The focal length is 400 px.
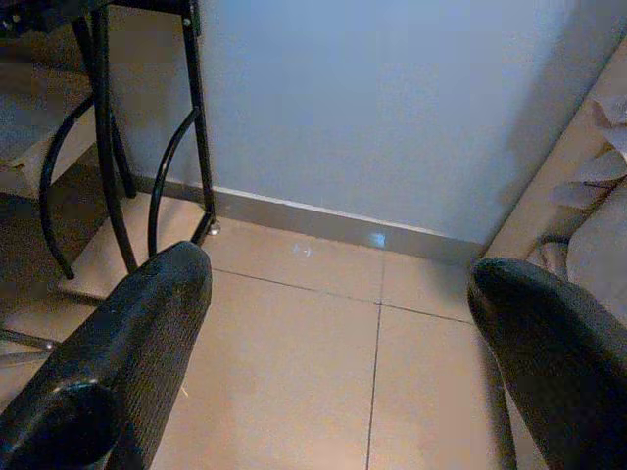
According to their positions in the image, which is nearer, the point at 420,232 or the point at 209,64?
the point at 209,64

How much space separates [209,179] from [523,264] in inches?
35.60

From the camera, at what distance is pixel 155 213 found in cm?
71.7

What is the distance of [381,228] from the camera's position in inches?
39.30

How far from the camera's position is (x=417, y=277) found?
3.283 feet

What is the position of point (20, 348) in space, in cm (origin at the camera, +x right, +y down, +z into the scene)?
(-57.6, 22.6, 77.4)

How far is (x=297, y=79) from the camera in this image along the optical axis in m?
0.774

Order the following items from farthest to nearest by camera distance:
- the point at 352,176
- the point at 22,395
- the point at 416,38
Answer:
1. the point at 352,176
2. the point at 416,38
3. the point at 22,395

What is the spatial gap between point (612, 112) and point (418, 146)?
1.149ft

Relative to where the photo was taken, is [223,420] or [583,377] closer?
[583,377]

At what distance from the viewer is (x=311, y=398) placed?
770 mm

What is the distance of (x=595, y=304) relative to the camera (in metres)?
0.072

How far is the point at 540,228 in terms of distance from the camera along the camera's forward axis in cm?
73.7

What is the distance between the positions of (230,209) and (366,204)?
35.8 centimetres

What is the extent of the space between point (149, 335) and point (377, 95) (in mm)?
776

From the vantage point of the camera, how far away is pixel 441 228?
96.1 centimetres

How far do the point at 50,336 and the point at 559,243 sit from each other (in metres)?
0.989

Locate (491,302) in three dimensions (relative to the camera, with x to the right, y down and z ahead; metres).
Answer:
(0.040, 0.016, 0.091)

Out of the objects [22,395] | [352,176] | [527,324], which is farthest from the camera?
[352,176]

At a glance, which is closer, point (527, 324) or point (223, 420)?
point (527, 324)

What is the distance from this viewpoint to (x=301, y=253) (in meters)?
1.025

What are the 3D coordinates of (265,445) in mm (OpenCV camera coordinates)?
(-88, 381, 711)

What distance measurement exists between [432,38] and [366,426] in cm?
71.1
